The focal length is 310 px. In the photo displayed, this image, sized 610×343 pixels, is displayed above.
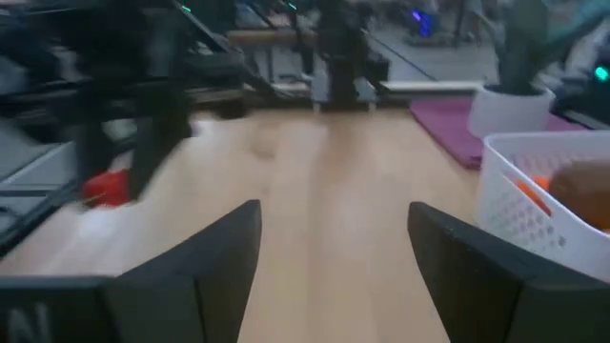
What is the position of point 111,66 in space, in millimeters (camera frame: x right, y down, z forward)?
(-137, -74, 219)

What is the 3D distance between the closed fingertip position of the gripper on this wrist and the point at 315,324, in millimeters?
151

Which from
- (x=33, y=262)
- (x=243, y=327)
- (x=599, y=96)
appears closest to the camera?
(x=243, y=327)

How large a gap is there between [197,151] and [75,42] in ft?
0.869

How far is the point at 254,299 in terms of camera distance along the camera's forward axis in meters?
0.244

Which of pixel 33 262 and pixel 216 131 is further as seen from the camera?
pixel 216 131

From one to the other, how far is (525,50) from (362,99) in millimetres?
267

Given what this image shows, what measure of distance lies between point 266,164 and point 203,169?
0.085 metres

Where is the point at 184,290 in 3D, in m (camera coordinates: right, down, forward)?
(-0.021, 0.022, 0.055)

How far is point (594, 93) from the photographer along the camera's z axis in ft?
9.089

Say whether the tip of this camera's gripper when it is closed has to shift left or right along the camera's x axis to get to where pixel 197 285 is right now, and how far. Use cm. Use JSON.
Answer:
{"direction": "left", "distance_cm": 3.1}

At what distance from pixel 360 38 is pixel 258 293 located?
0.466 m

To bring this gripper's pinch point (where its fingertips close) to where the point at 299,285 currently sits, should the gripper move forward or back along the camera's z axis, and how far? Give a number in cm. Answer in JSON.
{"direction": "forward", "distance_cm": 14.3}

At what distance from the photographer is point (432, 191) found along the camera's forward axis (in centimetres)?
36.3

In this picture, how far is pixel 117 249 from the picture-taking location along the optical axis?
290 mm

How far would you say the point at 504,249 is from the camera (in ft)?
0.237

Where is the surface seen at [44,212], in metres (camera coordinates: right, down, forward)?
(-0.284, 0.048, 0.335)

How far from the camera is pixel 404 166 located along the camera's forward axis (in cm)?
41.6

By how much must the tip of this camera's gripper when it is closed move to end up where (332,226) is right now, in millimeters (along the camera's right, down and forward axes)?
(18, 39, 204)

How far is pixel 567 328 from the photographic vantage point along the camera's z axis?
0.051 m

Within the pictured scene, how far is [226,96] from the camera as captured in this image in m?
0.243

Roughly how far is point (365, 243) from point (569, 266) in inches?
5.80

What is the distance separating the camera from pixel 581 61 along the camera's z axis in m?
3.155

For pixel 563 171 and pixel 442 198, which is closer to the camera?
pixel 563 171

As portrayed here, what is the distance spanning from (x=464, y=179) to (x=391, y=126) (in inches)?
7.15

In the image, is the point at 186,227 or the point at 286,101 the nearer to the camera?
the point at 186,227

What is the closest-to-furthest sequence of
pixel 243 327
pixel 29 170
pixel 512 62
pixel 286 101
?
pixel 243 327, pixel 512 62, pixel 286 101, pixel 29 170
